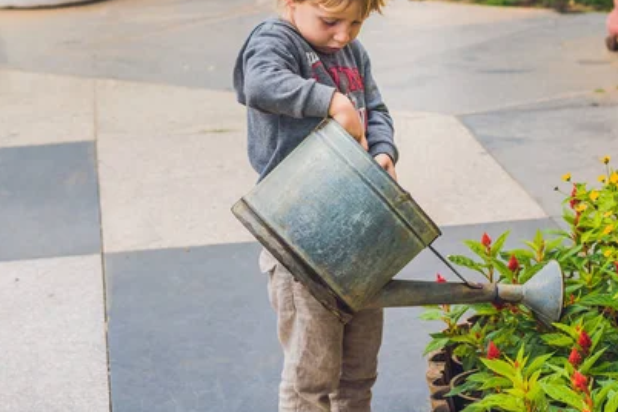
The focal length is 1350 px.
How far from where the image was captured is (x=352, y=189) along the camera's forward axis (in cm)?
242

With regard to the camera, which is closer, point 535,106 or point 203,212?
point 203,212

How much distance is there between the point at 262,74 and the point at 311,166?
0.72 feet

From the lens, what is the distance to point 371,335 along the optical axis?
2857 mm

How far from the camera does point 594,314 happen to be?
106 inches

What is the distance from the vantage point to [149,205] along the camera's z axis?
486 cm

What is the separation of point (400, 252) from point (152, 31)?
5.60 m

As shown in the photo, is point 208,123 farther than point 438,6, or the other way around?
point 438,6

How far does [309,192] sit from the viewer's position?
8.01ft

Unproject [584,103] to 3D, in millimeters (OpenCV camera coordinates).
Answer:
(1205, -446, 5876)

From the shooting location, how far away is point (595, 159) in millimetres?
5029

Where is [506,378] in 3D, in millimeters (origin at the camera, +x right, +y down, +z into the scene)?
(370, 324, 2534)

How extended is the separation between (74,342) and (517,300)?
4.92 feet

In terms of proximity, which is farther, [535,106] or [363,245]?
[535,106]

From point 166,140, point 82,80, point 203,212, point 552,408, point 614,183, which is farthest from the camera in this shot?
point 82,80

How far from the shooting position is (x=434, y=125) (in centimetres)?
566

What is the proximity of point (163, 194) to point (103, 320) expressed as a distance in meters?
1.14

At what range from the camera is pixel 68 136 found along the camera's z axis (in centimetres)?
577

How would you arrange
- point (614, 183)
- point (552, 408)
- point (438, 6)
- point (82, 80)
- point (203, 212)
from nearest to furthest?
point (552, 408) → point (614, 183) → point (203, 212) → point (82, 80) → point (438, 6)

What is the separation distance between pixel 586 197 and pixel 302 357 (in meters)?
0.74

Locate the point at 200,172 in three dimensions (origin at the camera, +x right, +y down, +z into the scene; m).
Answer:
(-0.42, -0.13, 5.19)

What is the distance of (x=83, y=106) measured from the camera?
6221 mm

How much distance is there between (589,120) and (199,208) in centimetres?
178
